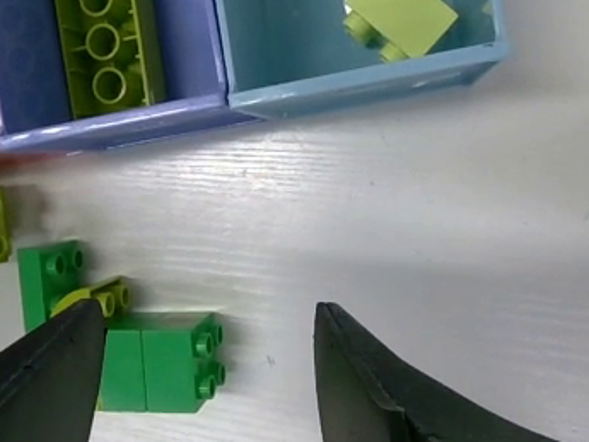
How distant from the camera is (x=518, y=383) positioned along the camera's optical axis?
25.3cm

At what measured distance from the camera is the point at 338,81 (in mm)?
179

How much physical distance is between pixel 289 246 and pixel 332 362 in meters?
0.141

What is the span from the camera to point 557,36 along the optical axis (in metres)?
0.241

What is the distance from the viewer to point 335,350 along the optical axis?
11.8 centimetres

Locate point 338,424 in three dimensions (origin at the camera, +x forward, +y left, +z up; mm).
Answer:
(115, -7, -35)

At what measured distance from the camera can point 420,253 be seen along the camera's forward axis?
0.254 m

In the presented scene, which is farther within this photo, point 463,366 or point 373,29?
point 463,366

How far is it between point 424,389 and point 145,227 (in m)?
0.192

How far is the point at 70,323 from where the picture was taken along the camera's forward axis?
0.123 metres

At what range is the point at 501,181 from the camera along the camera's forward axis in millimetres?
248

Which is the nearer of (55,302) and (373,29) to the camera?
(373,29)

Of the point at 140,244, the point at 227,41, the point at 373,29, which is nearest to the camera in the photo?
the point at 227,41

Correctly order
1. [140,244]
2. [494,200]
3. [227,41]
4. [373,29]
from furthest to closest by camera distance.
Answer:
[140,244]
[494,200]
[373,29]
[227,41]

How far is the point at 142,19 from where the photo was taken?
9.39 inches

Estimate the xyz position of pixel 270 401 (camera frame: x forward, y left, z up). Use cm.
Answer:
(26.7, 1.0, -7.2)

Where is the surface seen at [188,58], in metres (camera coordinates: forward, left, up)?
(0.257, 0.041, 0.063)

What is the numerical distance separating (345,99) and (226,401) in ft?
0.426

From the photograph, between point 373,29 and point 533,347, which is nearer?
point 373,29

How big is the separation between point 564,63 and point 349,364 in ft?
0.582

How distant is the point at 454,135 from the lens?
0.816ft

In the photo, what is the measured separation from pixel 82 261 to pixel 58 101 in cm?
7.1

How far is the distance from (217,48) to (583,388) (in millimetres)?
177
